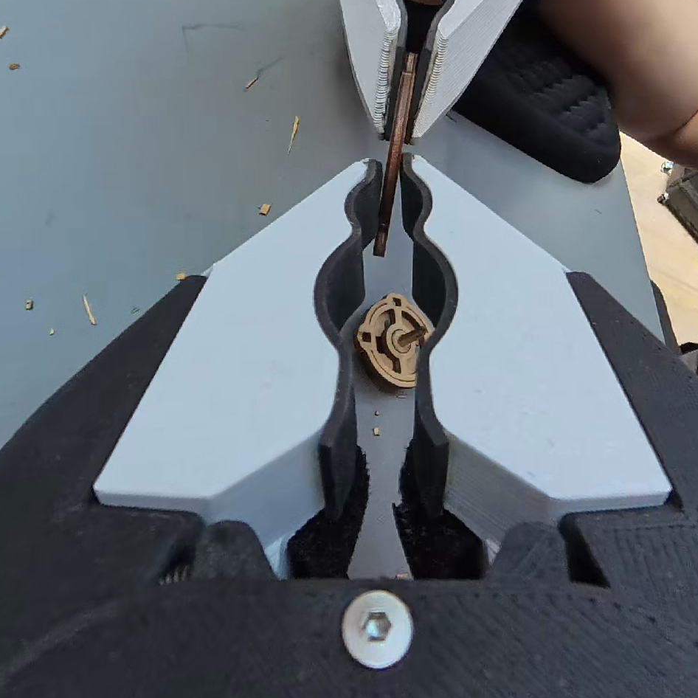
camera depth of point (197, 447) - 0.076 m
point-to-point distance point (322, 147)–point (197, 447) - 0.157 m
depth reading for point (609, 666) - 0.053 m
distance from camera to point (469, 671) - 0.054 m
